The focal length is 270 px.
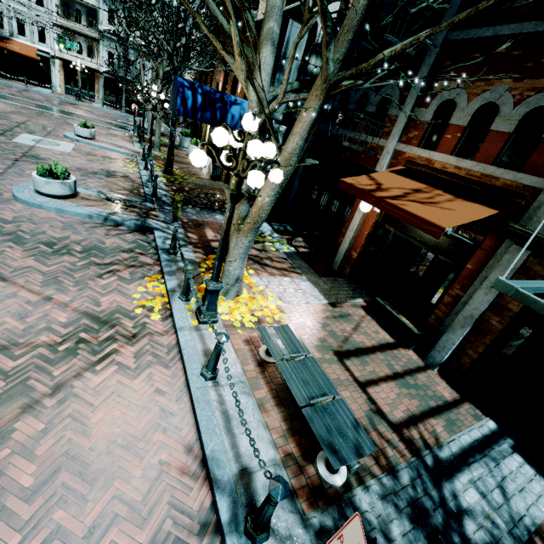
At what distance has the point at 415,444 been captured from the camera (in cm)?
435

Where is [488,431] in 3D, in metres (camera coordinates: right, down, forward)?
(4.00, 2.95, 5.03)

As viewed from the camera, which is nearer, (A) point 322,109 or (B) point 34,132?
(A) point 322,109

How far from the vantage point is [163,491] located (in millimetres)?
3027

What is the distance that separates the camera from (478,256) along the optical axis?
596 cm

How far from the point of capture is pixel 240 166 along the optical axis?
4023 millimetres

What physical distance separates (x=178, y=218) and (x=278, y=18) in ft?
19.8

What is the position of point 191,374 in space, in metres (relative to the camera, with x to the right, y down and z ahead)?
(-1.25, 1.59, 4.23)

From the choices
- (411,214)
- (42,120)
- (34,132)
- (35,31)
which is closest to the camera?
(411,214)

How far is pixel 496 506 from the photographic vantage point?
12.6 feet

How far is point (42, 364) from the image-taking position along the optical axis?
3.86m

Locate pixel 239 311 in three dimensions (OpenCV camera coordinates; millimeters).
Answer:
(-713, 862, 5930)

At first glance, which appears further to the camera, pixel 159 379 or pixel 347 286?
pixel 347 286

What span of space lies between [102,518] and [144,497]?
39 cm

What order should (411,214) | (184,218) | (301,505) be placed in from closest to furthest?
(301,505), (411,214), (184,218)

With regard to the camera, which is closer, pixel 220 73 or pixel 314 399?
pixel 314 399

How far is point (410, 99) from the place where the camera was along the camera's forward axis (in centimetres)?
727

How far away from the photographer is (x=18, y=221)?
6730 millimetres

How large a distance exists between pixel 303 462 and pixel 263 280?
4490 mm

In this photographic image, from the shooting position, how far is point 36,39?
28.0 m

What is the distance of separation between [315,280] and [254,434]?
207 inches

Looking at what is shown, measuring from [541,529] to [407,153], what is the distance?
777 centimetres

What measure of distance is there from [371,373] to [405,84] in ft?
25.4
